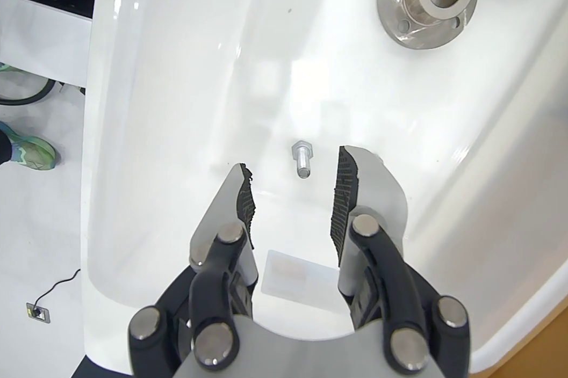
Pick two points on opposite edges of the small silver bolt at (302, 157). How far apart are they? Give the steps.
Physical span ≈ 2.6 cm
Endpoints: (302, 140), (302, 178)
Apparent span = 178 - 140 = 38 px
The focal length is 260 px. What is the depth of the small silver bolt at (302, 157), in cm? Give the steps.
Distance = focal length * physical span / apparent span = 260 * 2.6 / 38 = 17.8 cm
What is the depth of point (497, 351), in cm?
12.5
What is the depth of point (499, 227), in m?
0.154
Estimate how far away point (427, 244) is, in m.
0.210
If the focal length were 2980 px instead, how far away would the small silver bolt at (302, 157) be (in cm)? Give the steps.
Distance = focal length * physical span / apparent span = 2980 * 2.6 / 38 = 203.9 cm
